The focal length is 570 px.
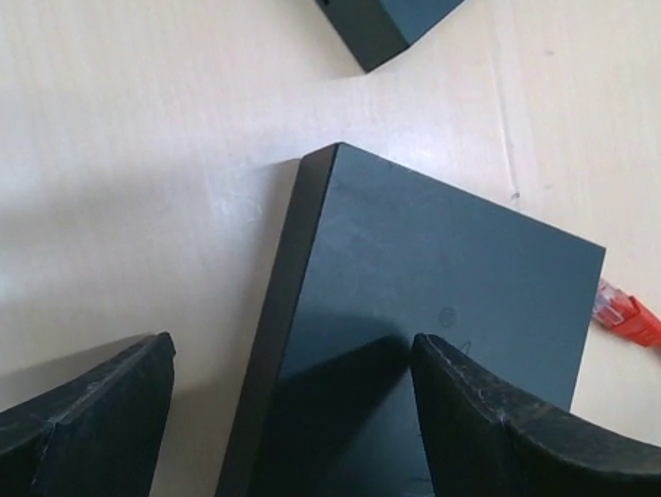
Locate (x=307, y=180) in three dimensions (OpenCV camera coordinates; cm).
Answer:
(-0.6, -1.8, 15.6)

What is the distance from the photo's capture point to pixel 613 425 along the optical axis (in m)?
0.220

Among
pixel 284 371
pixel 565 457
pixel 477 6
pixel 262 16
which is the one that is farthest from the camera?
pixel 477 6

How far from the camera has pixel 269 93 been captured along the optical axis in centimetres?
16.3

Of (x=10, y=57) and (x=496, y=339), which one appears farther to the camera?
(x=496, y=339)

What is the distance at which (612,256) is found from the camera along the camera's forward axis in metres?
0.219

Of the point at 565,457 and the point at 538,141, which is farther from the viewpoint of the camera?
the point at 538,141

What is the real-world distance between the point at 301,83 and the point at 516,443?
12.2 cm

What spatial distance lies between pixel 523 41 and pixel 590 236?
0.074m

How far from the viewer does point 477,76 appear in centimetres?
19.3

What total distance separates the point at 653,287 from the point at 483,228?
0.364 feet

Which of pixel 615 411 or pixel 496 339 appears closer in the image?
pixel 496 339

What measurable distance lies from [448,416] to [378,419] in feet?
0.132

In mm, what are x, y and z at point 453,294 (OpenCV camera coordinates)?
(34, 13, 157)

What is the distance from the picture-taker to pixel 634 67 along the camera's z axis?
225mm

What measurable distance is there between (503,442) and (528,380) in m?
0.096

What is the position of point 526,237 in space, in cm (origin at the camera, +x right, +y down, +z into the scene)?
(5.7, -0.3, 16.9)

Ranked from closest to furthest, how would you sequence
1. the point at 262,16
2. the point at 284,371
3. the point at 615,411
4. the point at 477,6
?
the point at 284,371 → the point at 262,16 → the point at 477,6 → the point at 615,411

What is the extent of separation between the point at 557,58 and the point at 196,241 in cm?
14.5

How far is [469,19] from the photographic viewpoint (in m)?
0.192

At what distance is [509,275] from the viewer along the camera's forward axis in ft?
0.542

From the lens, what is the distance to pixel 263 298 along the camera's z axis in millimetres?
161

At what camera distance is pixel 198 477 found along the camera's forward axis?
15.3 cm
